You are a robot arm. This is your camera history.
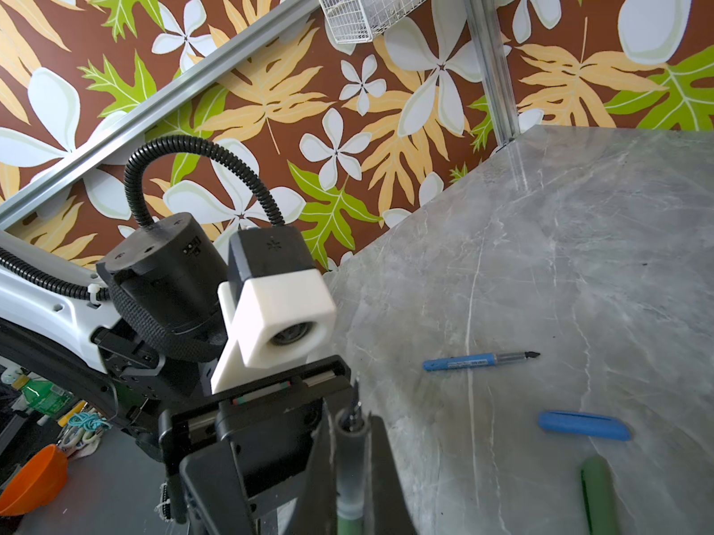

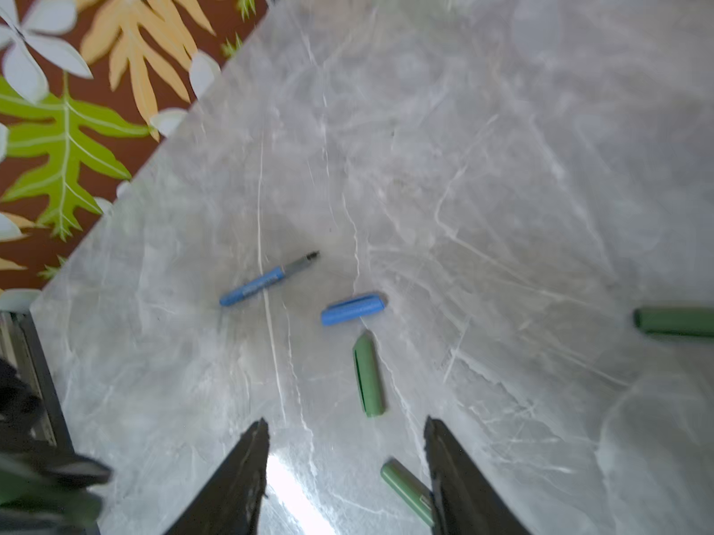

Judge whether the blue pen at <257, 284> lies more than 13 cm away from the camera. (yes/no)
Yes
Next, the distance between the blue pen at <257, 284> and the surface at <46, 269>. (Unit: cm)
~47.6 cm
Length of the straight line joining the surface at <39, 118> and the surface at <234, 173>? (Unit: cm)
~30.8 cm
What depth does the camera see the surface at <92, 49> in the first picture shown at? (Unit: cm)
~43.8 cm
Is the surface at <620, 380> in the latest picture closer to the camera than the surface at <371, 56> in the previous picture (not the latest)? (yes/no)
Yes
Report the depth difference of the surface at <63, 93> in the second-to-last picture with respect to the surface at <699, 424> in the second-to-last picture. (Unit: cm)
~21.1 cm
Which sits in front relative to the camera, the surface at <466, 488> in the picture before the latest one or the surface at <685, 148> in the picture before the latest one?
The surface at <466, 488> in the picture before the latest one
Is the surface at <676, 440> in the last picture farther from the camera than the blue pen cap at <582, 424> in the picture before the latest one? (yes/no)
No
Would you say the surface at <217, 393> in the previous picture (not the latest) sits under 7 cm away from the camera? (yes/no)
No
